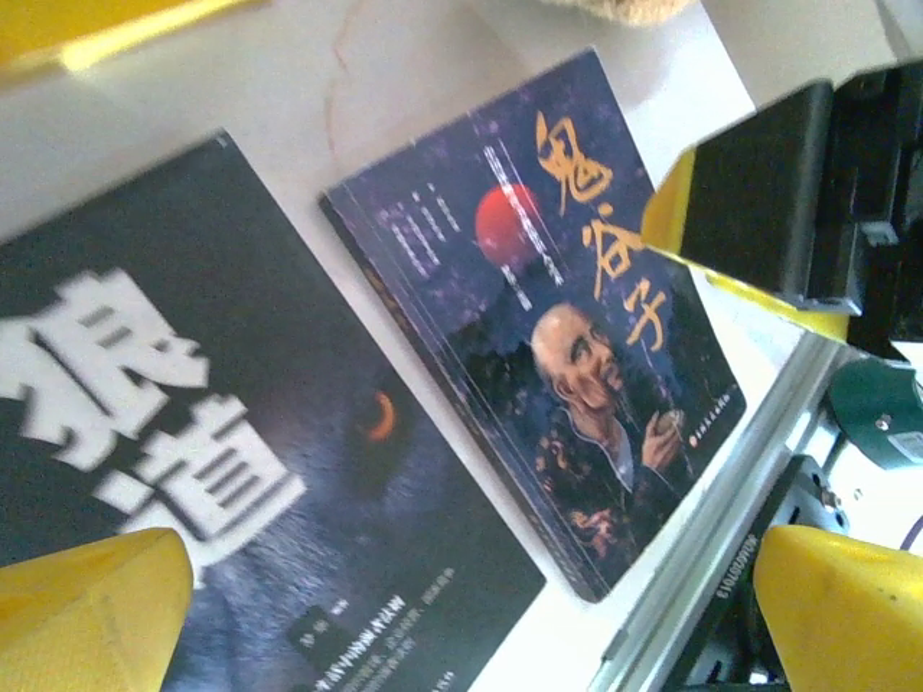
- Measured from the yellow book at x=72, y=35, is the portrait book at x=566, y=338 up or down in the camera frame?
- Down.
- Using the yellow book at x=72, y=35 as the anchor, say whether the portrait book at x=566, y=338 is right or left of it in the image.
- Right.
- Would the fingertips undershoot the portrait book at x=566, y=338 if the gripper advanced 0.3m? Write 1 for yes and 0 for no.
- 0
